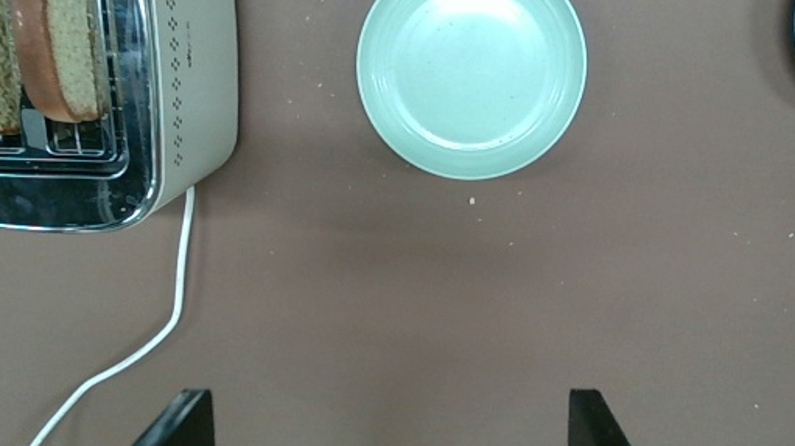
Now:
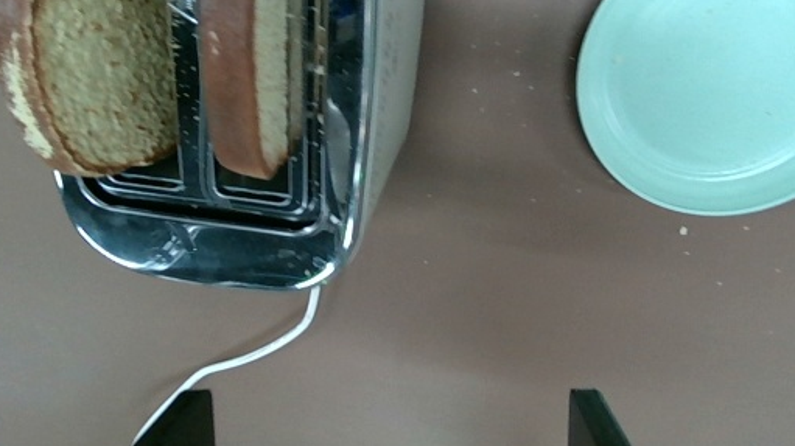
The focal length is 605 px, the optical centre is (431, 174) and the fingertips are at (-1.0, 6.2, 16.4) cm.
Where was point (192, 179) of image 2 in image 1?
[29, 143]
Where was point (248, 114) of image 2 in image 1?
[49, 67]
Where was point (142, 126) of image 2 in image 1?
out of view
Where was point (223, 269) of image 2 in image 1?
[59, 213]
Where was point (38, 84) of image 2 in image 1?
out of view
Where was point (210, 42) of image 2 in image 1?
[17, 18]
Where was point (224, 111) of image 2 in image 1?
[30, 64]
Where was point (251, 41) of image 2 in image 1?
[46, 17]
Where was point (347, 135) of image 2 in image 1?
[138, 97]
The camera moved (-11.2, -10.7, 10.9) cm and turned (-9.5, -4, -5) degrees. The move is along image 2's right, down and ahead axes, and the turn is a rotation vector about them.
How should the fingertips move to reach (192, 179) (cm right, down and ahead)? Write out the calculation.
Same point in image 1: (29, 143)
Lens distortion: small
Without the rotation = (29, 143) rotated by (9.5, 4, 5) degrees = (86, 11)
Parallax in y = 11 - 179 = -168 px
Pixels from centre = 11 - 174 = -163 px
Depth = (focal length · move down - pixels from centre · move ahead) / parallax = (605 · (-10.7) - (-163) · 10.9) / (-168) = (-6473.5 - (-1776.7)) / (-168) = -4696.8 / (-168) = 28.0 cm
Right of the camera = (x - centre x) · depth / focal length = (192 - 431) · 28.0 / 605 = -11.1 cm
Down from the camera = (y - centre y) · depth / focal length = (179 - 174) · 28.0 / 605 = 0.2 cm
Offset = (right, down, depth) - fingertips = (-11.1, 0.2, 28.0) - (-1.0, 6.2, 16.4) = (-10.1, -6.0, 11.6) cm
Is that point where the fingertips would close? no
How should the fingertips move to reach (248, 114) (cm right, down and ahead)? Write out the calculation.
Same point in image 1: (49, 67)
Lens distortion: small
Without the rotation = (49, 67) rotated by (9.5, 4, 5) degrees = (104, -66)
Parallax in y = -66 - 114 = -180 px
Pixels from centre = -66 - 174 = -240 px
Depth = (focal length · move down - pixels from centre · move ahead) / parallax = (605 · (-10.7) - (-240) · 10.9) / (-180) = (-6473.5 - (-2616)) / (-180) = -3857.5 / (-180) = 21.4 cm
Right of the camera = (x - centre x) · depth / focal length = (248 - 431) · 21.4 / 605 = -6.5 cm
Down from the camera = (y - centre y) · depth / focal length = (114 - 174) · 21.4 / 605 = -2.1 cm
Offset = (right, down, depth) - fingertips = (-6.5, -2.1, 21.4) - (-1.0, 6.2, 16.4) = (-5.5, -8.3, 5.0) cm
Is that point where the fingertips would close? no
